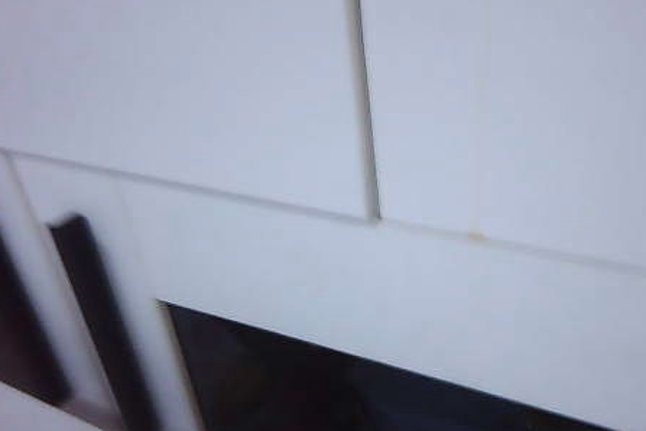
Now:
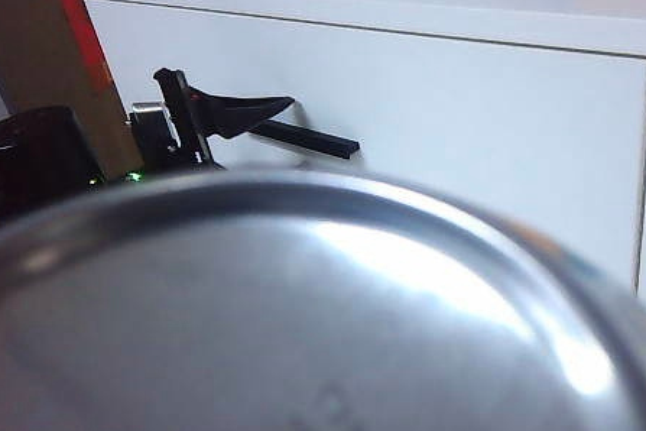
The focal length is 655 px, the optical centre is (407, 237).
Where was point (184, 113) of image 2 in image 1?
out of view
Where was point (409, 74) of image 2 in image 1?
out of view
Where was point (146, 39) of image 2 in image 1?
out of view
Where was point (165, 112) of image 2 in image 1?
out of view
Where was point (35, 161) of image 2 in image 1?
out of view
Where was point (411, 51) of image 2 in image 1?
out of view
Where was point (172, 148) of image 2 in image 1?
out of view
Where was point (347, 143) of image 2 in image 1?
out of view
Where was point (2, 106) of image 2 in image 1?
out of view
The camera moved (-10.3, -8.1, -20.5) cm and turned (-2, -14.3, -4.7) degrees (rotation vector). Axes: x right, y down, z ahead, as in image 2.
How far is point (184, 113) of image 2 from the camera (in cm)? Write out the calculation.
Same point in image 1: out of view, so can't triangulate
Estimated depth ≈ 47.5 cm
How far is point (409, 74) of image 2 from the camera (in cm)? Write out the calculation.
Same point in image 1: out of view, so can't triangulate
Estimated depth ≈ 44.3 cm
